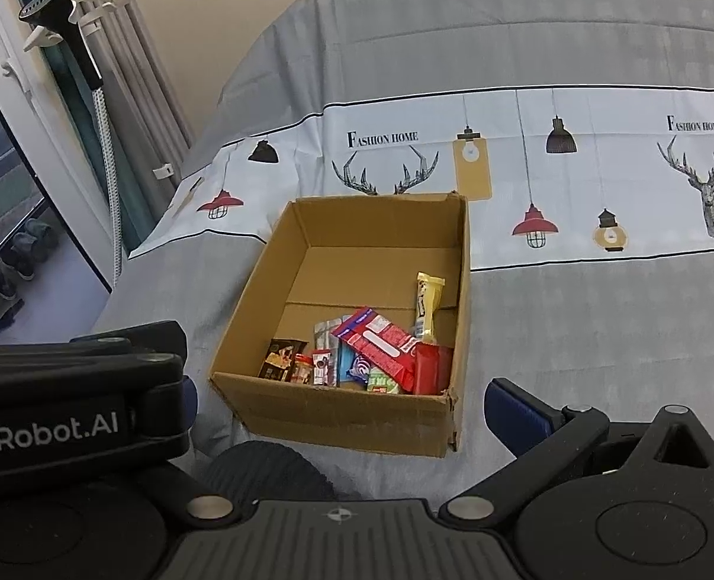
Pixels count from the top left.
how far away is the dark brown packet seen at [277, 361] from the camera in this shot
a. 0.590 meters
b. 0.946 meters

a

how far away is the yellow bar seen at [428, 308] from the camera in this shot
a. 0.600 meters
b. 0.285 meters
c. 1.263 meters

a

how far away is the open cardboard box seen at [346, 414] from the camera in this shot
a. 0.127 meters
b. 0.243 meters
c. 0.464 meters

c

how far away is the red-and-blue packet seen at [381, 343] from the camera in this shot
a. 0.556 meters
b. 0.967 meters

a

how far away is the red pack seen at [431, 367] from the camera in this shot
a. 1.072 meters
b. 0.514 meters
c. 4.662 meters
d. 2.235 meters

b

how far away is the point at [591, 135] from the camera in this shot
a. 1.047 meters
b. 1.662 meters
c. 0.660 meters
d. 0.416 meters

c

